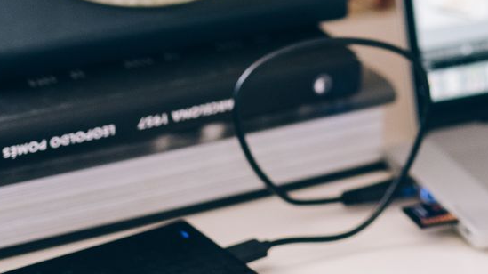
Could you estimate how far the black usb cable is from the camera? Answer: 923 millimeters
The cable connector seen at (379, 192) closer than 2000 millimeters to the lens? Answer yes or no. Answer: Yes
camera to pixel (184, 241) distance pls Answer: 860 millimeters
